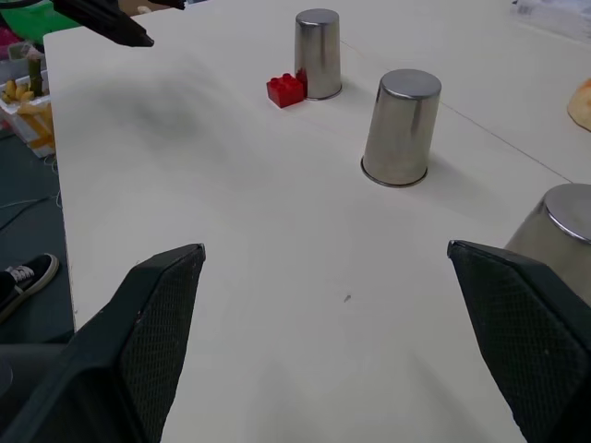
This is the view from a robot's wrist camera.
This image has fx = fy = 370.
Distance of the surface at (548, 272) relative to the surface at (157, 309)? 3.1 in.
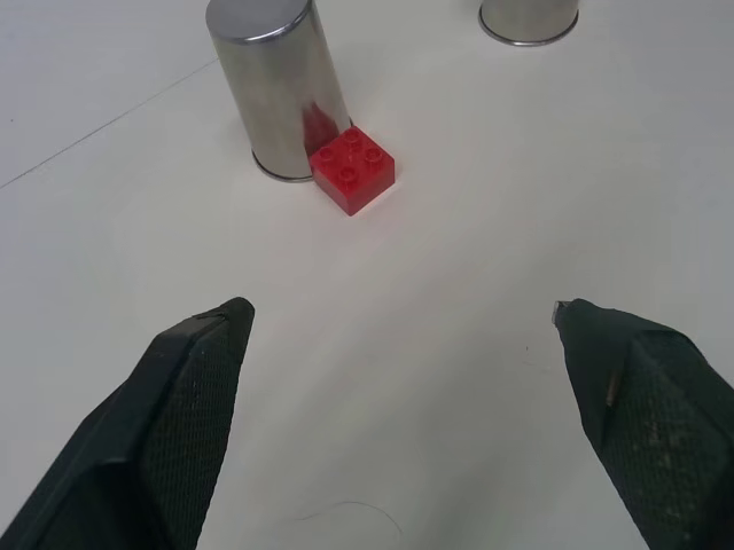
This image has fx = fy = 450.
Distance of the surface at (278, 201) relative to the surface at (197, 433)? 8.6 in.
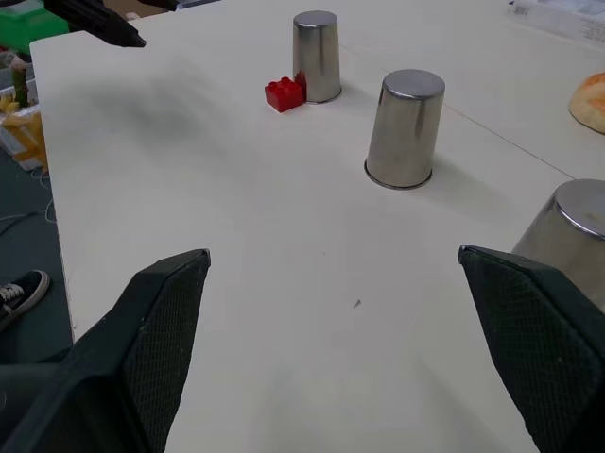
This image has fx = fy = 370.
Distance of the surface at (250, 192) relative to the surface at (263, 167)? 1.3 in.
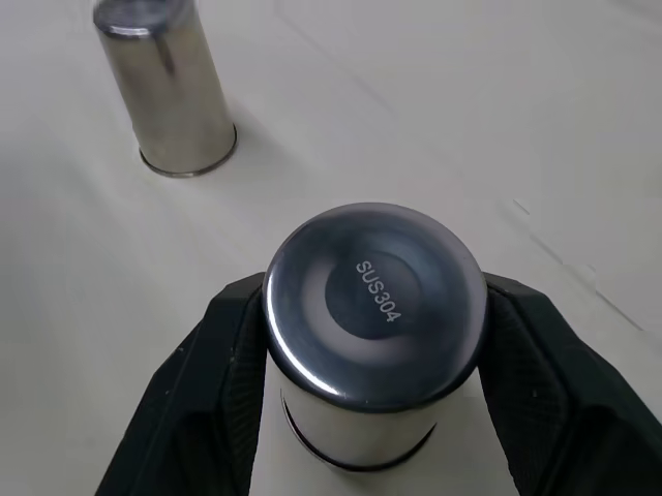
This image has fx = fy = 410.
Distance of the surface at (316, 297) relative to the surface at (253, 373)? 0.7 in.
